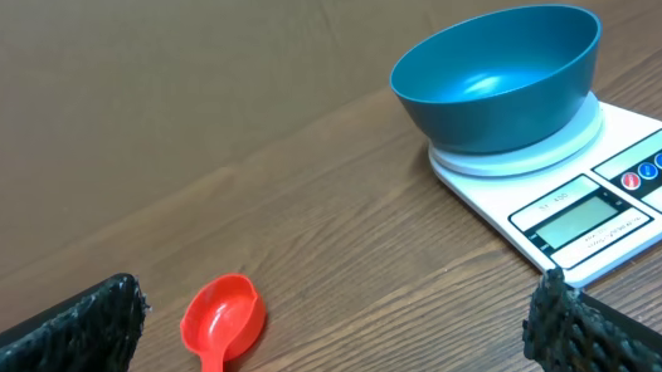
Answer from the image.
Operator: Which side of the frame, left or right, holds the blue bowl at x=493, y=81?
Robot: Right.
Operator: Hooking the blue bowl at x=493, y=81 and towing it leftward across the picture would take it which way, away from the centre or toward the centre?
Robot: Toward the centre.
